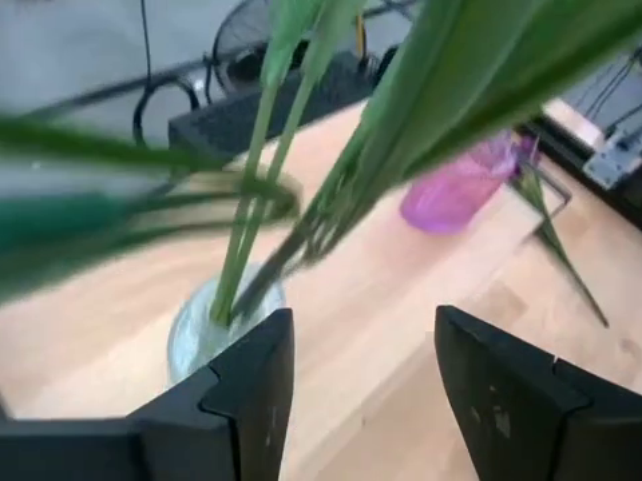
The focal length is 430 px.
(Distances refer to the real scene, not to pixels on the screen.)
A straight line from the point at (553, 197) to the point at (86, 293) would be 64.4 cm long.
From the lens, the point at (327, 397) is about 25.5 cm away.
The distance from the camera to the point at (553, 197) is 65.7 cm.
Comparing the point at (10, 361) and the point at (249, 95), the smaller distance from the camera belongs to the point at (10, 361).
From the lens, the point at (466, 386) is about 8.7 cm away.
